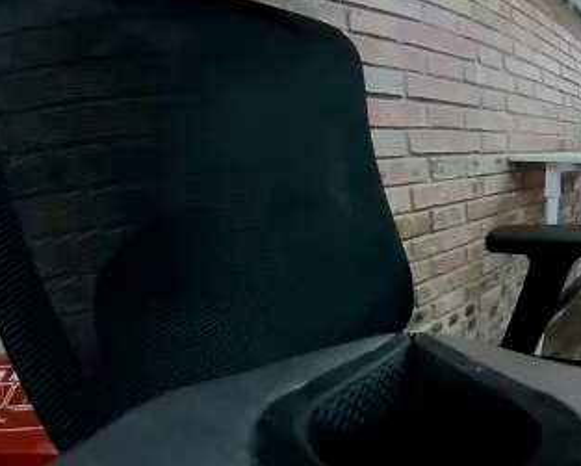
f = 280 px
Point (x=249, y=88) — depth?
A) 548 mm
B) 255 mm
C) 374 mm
C
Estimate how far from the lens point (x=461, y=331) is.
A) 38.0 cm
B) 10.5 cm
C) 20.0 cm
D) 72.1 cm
D
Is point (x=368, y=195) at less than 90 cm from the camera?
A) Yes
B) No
A
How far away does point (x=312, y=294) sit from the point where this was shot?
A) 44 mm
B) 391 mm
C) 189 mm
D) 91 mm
B
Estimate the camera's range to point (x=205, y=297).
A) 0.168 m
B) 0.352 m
B
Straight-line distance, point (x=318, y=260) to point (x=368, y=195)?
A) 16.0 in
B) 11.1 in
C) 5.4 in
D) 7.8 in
C
